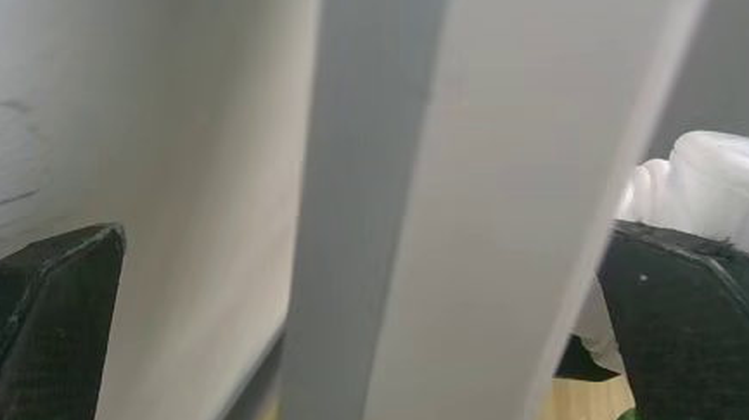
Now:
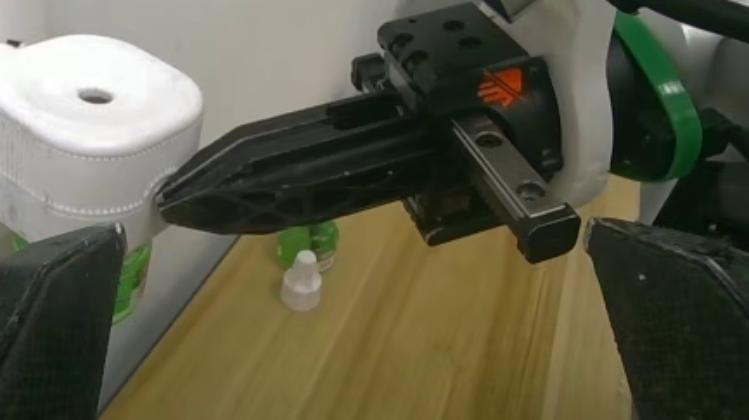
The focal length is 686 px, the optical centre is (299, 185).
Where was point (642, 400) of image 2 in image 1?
on the gripper
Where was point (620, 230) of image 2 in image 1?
on the gripper
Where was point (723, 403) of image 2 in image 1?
on the gripper
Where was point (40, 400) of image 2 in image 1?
on the gripper
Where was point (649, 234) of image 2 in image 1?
on the gripper
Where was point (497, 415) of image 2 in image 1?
out of view
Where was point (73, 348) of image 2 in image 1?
on the gripper
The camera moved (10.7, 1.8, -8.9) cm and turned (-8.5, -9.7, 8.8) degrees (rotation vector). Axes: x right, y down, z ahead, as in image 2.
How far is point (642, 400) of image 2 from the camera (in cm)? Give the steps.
Match in image 1: it moves with the camera, so can't triangulate
Estimated depth: about 8.8 cm
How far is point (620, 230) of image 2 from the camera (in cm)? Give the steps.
Match in image 1: it moves with the camera, so can't triangulate
Estimated depth: about 9.7 cm
